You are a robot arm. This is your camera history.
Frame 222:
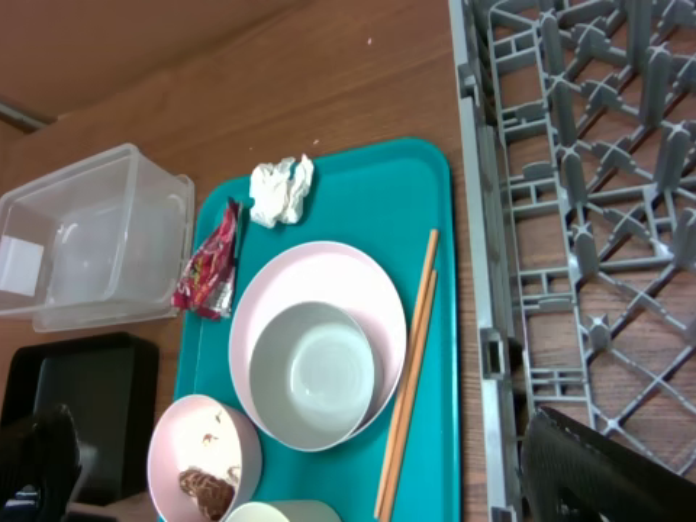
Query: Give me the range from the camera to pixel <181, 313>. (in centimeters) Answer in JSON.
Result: {"result_cm": 54.3}
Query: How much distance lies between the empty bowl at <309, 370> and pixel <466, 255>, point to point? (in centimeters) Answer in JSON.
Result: {"result_cm": 17.3}
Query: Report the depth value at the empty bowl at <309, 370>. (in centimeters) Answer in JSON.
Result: {"result_cm": 43.6}
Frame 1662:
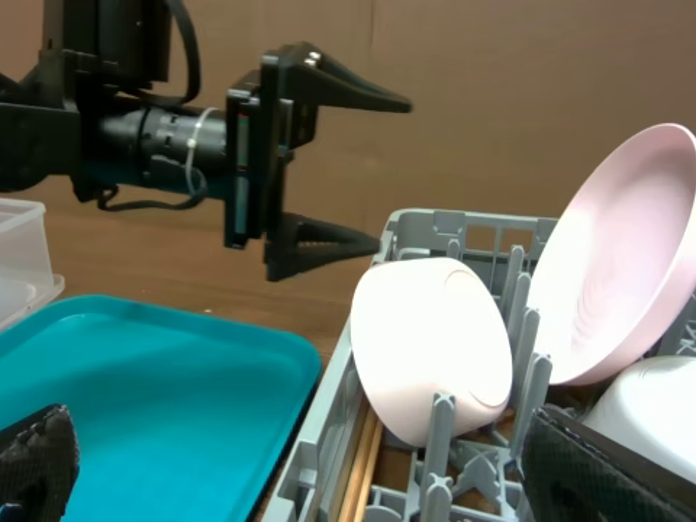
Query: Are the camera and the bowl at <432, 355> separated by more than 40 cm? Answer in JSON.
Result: {"result": false}
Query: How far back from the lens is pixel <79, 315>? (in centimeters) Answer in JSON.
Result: {"result_cm": 46.1}
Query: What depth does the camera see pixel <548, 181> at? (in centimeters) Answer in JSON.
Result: {"result_cm": 55.9}
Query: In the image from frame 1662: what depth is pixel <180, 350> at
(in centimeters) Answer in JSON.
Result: {"result_cm": 41.6}
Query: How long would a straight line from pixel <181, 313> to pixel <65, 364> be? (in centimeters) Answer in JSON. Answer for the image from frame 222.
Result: {"result_cm": 22.7}
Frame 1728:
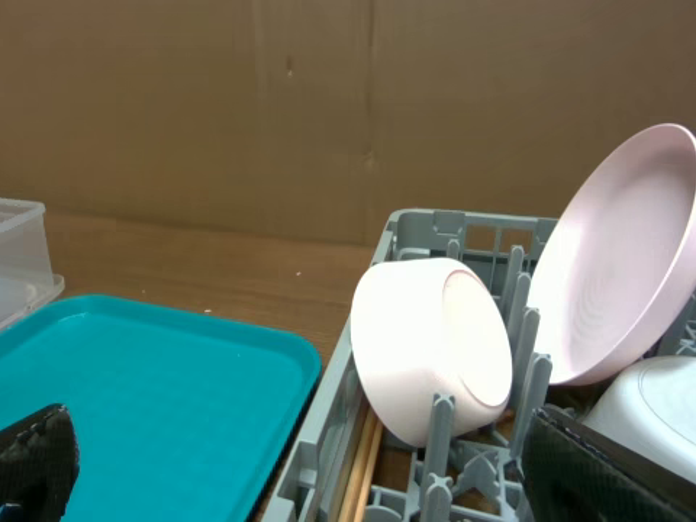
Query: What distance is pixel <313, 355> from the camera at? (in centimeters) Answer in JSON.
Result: {"result_cm": 39.8}
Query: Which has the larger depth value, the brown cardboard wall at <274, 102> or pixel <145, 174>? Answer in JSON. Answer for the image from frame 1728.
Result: {"result": "pixel <145, 174>"}
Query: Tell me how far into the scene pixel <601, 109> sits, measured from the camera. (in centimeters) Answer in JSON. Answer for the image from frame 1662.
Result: {"result_cm": 51.7}
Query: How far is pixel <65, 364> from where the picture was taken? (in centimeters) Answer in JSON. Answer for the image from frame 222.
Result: {"result_cm": 61.9}
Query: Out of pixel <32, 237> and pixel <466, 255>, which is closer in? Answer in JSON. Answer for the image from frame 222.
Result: {"result": "pixel <466, 255>"}
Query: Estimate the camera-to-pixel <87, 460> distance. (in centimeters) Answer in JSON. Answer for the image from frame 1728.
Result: {"result_cm": 30.1}
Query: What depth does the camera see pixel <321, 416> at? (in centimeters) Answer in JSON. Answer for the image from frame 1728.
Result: {"result_cm": 21.2}
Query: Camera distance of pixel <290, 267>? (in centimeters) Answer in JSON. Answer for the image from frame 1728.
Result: {"result_cm": 58.6}
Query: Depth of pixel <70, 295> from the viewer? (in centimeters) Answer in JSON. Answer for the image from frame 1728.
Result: {"result_cm": 50.6}
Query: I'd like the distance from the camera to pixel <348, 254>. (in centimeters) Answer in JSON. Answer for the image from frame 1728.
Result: {"result_cm": 62.1}
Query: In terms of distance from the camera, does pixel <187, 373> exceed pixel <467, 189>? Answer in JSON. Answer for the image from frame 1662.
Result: {"result": false}
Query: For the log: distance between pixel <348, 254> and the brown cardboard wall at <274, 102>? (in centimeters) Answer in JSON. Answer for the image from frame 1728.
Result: {"result_cm": 21.7}
